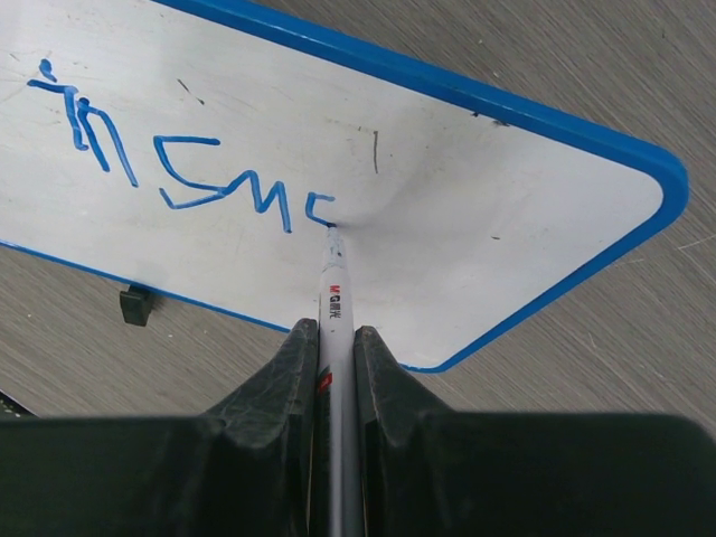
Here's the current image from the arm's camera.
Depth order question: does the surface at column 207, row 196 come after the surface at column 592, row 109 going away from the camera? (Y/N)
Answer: N
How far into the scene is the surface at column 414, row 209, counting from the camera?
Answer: 6.5 inches
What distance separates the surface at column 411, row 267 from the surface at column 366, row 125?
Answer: 3.0 inches
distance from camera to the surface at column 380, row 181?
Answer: 6.2 inches
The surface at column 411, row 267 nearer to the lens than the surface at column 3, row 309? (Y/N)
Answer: Y
